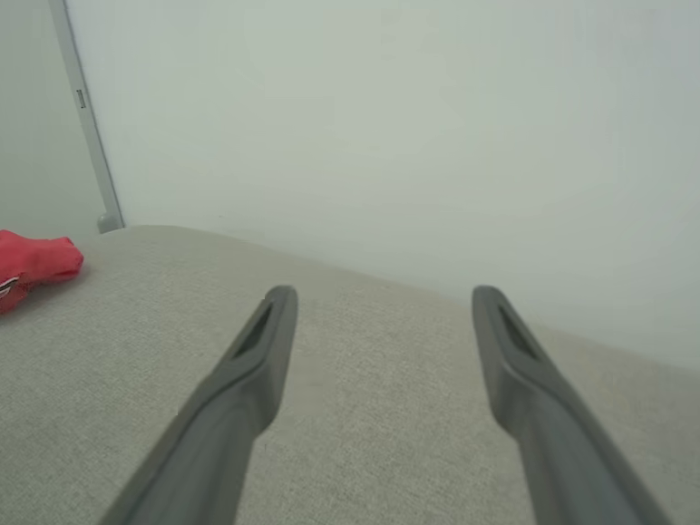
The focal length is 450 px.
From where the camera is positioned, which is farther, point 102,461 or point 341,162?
point 341,162

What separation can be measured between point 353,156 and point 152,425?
18.87 inches

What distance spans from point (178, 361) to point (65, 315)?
0.158 meters

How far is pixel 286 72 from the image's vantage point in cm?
68.3

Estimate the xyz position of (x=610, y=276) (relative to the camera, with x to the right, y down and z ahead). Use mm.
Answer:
(334, 17, 542)

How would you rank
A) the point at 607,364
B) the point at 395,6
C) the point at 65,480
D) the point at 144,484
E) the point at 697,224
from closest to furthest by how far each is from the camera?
the point at 144,484, the point at 65,480, the point at 607,364, the point at 697,224, the point at 395,6

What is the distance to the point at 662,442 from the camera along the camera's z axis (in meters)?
0.289

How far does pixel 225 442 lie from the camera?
0.072 m

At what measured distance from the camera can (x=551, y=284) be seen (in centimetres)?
58.7

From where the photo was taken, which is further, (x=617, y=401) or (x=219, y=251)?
(x=219, y=251)

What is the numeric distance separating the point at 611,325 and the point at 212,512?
0.626 metres

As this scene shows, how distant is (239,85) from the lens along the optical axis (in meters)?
0.743

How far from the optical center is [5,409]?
33.7cm

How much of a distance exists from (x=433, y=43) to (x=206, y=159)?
48.9 centimetres

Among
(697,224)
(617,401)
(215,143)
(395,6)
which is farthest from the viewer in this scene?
(215,143)

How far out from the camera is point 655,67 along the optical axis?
0.438m

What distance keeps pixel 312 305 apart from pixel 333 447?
0.184 meters

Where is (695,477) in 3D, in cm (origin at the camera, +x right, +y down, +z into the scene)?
(22.5, 14.0, 26.3)

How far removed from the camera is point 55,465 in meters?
0.291

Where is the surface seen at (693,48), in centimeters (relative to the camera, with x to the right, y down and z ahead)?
(34.5, -21.7, 41.6)

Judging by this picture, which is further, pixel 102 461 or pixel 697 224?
pixel 697 224

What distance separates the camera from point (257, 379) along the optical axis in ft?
0.273

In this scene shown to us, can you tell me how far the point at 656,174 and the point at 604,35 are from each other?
6.40 inches
